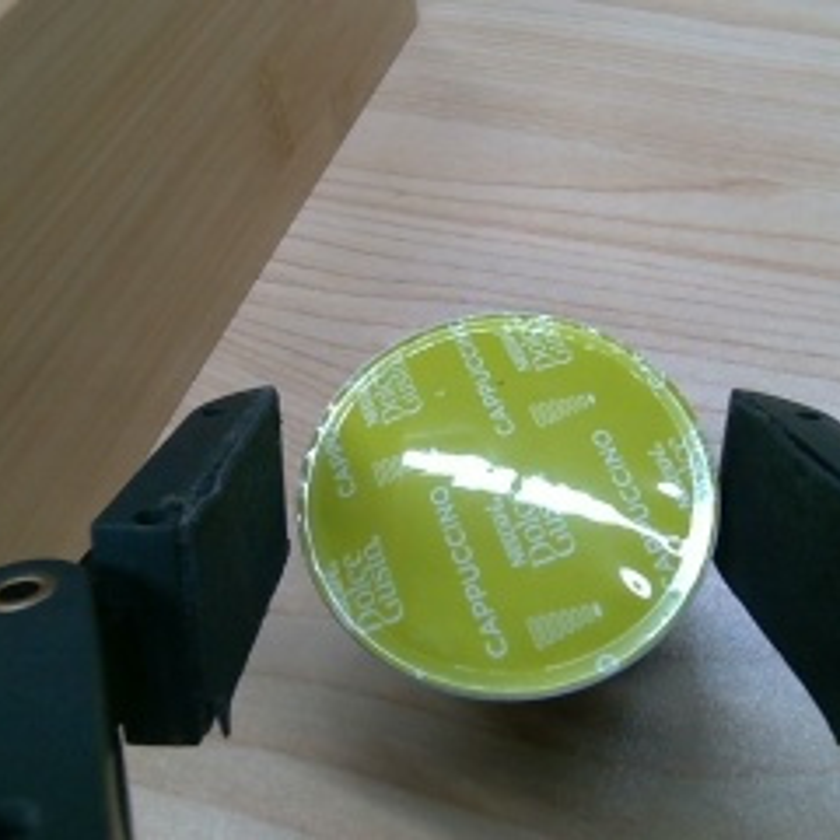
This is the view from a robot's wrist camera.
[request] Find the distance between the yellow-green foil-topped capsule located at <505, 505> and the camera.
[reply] 3.7 inches
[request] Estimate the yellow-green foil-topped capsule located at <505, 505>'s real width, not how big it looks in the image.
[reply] 1.9 inches
